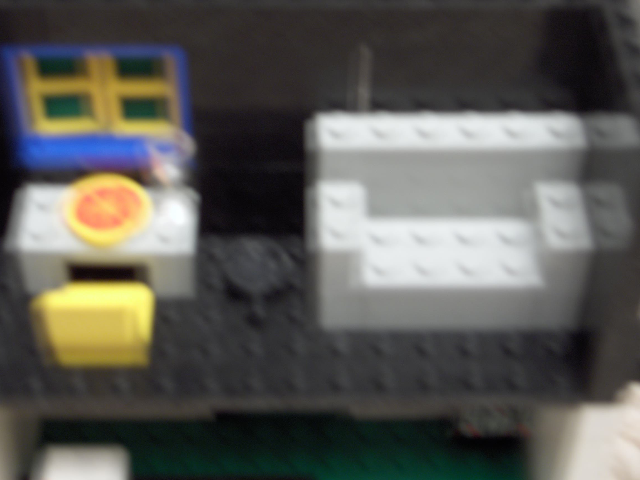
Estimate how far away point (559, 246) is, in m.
0.23
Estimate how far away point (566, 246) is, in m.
0.23
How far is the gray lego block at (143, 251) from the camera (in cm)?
24.6
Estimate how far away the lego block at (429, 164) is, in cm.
23.5
